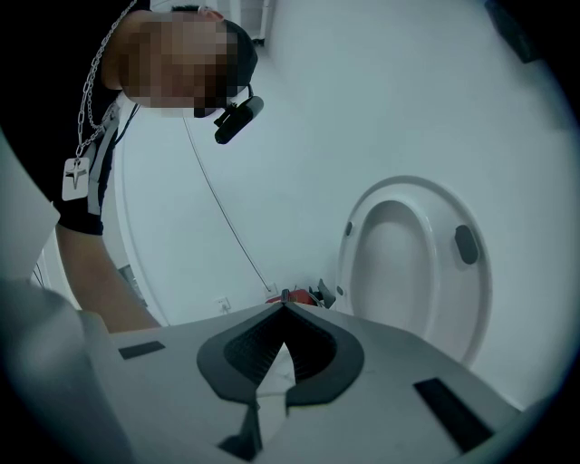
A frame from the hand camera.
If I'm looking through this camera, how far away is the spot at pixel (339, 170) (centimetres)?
77.5cm

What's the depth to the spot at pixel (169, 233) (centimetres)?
73.9cm

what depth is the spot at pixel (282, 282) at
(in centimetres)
87.6cm

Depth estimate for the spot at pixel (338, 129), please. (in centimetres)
63.2cm

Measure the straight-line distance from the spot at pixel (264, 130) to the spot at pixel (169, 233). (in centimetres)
94.7cm

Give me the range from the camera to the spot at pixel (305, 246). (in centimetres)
90.1cm

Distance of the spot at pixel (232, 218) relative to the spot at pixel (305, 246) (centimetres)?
50.3cm

